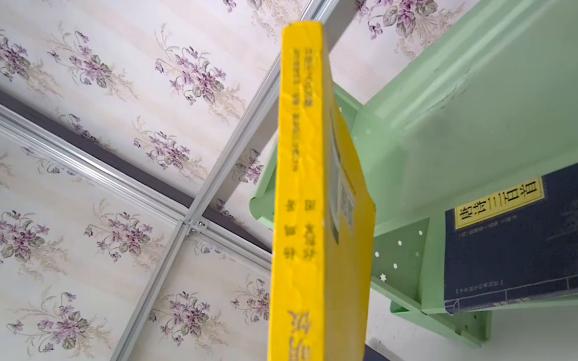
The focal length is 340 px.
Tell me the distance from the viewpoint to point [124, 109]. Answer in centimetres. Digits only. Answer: 79.6
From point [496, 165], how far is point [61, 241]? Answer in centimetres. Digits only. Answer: 83.3
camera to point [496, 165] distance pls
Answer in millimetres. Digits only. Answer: 199
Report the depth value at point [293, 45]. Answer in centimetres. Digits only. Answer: 11.0
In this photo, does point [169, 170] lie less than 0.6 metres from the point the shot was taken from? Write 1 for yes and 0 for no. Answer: 0
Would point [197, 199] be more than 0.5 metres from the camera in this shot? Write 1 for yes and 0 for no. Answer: 1
